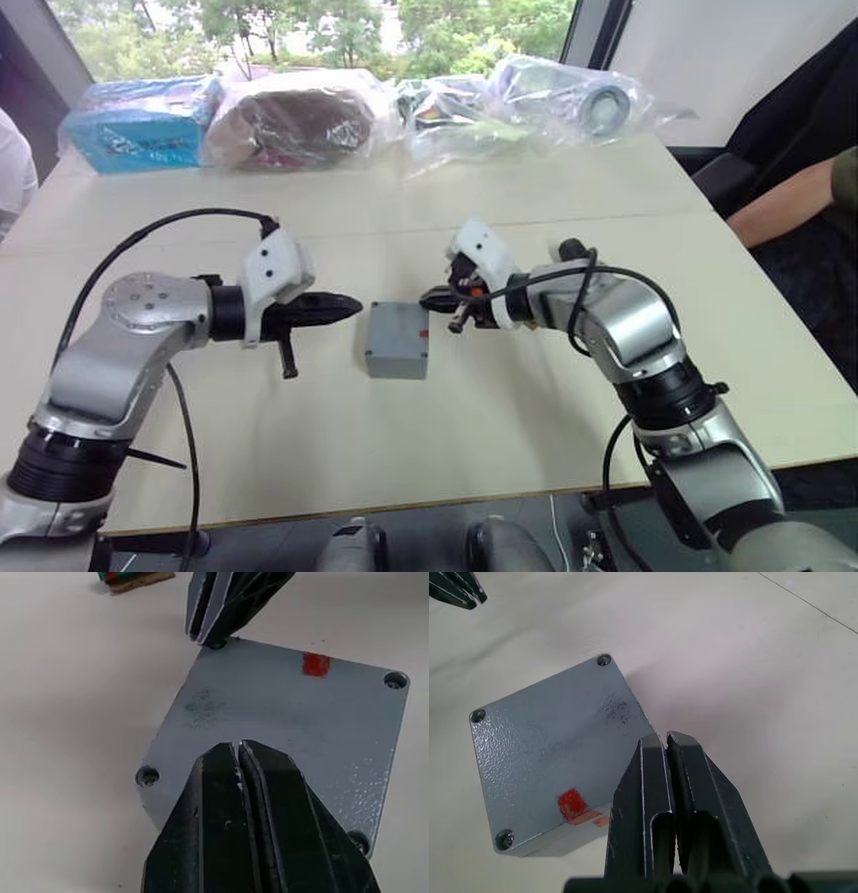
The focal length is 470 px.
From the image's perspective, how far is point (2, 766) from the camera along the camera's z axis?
21.2cm

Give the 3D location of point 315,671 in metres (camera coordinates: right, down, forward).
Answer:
(0.036, -0.022, 0.167)

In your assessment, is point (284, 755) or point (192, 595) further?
point (192, 595)

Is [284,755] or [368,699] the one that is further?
[368,699]

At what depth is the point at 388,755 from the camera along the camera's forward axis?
0.151m

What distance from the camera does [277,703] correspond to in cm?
16.2

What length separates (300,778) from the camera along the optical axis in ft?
0.253

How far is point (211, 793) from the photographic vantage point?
0.236ft

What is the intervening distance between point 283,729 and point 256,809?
3.45 inches

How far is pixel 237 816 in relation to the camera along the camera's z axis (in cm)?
6.8

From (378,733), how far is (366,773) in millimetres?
16

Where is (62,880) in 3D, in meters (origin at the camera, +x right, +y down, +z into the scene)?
(-0.059, 0.058, 0.181)

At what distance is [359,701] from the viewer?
16.1 cm

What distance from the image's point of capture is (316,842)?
0.215ft

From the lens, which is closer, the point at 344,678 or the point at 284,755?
the point at 284,755

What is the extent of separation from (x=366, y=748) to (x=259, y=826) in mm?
94

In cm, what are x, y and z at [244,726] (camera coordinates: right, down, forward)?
(1.0, -0.2, 15.8)

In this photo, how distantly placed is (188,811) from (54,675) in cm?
19.4

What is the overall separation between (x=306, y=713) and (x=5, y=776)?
13.8 centimetres

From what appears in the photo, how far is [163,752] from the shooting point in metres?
0.158

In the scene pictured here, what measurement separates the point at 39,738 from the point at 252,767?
0.166 m
